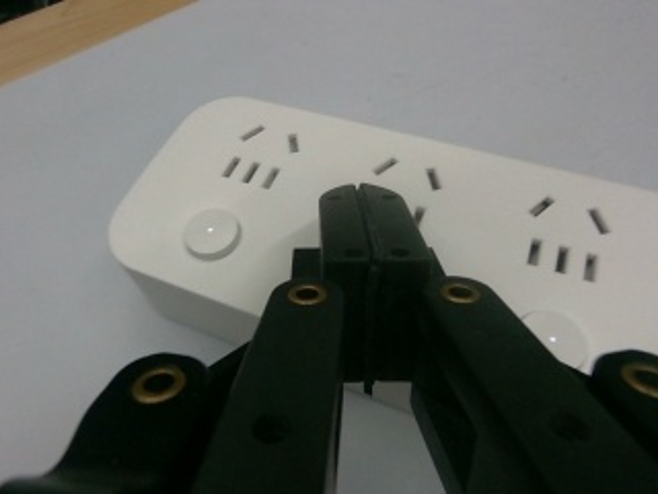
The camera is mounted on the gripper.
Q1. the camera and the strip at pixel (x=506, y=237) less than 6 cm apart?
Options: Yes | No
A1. No

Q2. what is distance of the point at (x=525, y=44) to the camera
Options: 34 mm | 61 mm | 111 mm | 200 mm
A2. 200 mm

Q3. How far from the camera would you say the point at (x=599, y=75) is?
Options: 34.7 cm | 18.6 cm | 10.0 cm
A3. 18.6 cm

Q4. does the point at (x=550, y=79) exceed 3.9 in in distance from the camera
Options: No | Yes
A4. Yes

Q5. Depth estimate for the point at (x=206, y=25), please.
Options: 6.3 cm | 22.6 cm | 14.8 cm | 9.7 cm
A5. 22.6 cm

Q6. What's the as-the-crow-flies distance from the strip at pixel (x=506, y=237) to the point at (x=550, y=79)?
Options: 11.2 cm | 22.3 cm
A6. 11.2 cm

